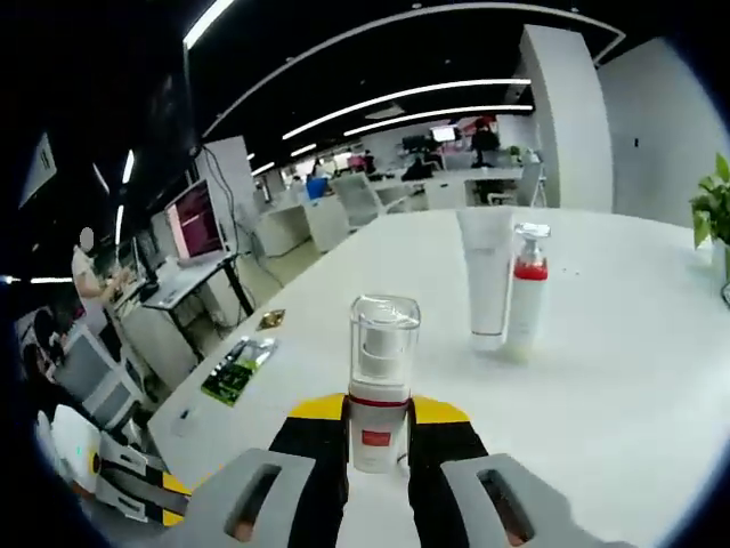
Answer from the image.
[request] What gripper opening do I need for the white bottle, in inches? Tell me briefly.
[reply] I'd say 1.0 inches.
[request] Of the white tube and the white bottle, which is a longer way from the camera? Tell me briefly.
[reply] The white tube is further away.
